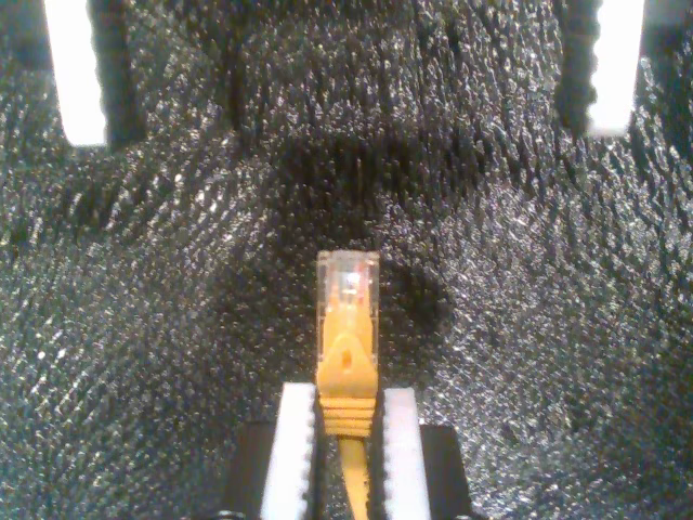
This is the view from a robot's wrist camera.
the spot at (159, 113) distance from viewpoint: 391 millimeters
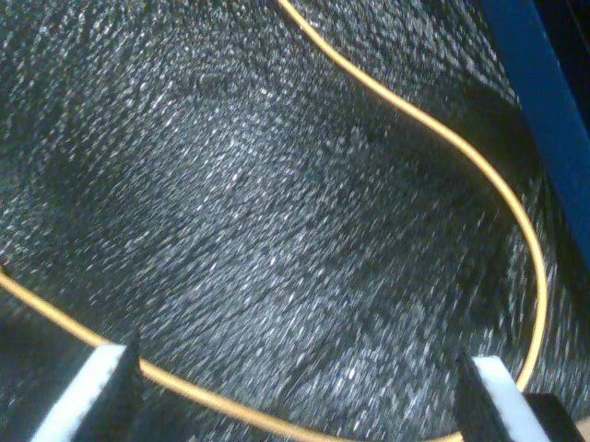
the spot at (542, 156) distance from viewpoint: 481 millimeters
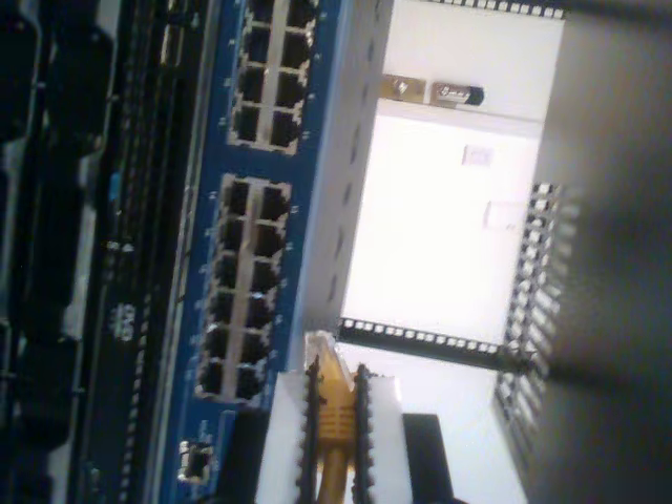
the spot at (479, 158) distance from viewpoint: 1233 millimeters
